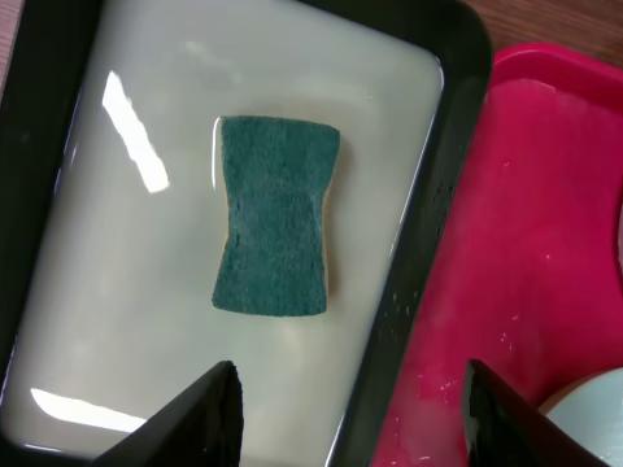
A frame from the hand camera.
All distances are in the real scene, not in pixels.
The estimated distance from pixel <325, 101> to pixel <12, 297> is 17.5 cm.
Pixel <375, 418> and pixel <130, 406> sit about 12.6 cm from each other.
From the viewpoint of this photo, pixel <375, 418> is 20.0 cm away.
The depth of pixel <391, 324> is 20.6 cm.
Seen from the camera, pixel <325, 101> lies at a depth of 21.6 cm.
